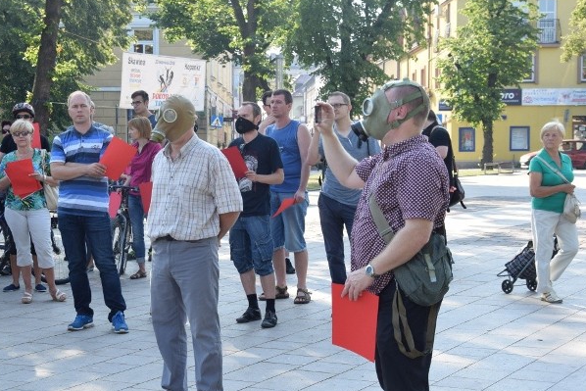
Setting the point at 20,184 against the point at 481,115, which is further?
the point at 481,115

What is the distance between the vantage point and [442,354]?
301 inches

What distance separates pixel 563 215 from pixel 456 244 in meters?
5.47

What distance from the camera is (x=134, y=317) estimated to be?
9504mm

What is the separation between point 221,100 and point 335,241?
66.2m

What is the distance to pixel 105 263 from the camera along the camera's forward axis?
8.51 meters

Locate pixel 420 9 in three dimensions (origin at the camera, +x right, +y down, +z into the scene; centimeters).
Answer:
(386, -563, 3059)

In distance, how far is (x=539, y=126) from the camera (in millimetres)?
65691

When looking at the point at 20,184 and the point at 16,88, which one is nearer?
the point at 20,184

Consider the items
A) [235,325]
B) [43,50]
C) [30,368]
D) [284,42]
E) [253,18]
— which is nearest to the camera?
[30,368]

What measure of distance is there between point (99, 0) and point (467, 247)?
2951 cm

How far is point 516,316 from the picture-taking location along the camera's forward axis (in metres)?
9.29

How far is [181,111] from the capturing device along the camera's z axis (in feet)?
19.7

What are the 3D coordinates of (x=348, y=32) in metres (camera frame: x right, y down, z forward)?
(1.60, -4.71, 29.21)

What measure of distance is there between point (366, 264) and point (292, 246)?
19.0 feet

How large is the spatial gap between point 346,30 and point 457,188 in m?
21.2

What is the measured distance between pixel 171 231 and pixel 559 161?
545 cm

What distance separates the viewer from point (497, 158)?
215 feet

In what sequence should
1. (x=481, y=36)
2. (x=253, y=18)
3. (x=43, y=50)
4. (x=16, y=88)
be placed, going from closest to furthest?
(x=43, y=50) < (x=253, y=18) < (x=16, y=88) < (x=481, y=36)

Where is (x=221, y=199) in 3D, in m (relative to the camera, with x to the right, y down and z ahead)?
(-0.43, 0.02, 6.01)

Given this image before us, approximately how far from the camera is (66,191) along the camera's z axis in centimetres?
851

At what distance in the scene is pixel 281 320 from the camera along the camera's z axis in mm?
9136

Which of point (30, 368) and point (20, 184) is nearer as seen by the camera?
point (30, 368)
